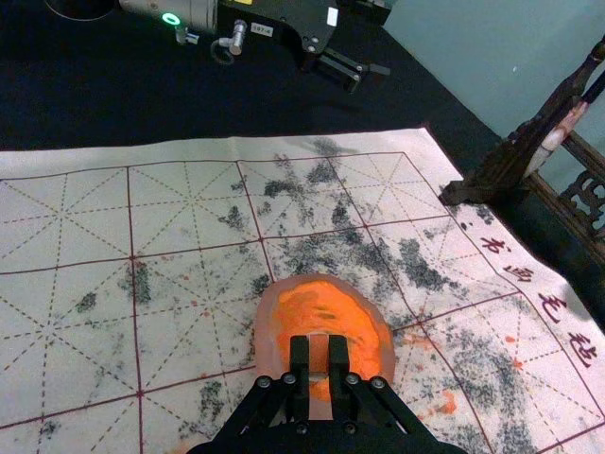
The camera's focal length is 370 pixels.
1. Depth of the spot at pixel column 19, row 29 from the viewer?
about 0.449 meters
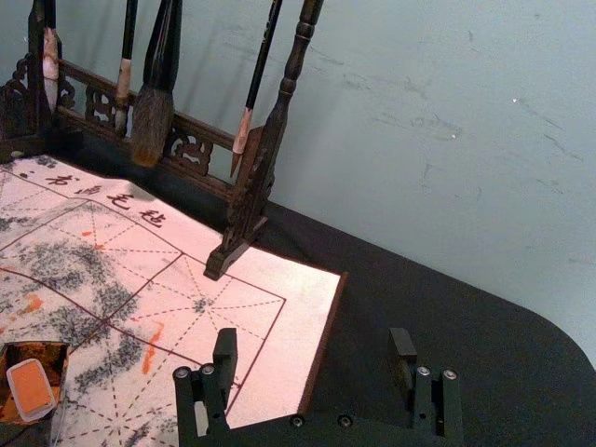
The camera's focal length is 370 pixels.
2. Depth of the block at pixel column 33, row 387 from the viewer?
about 0.143 meters
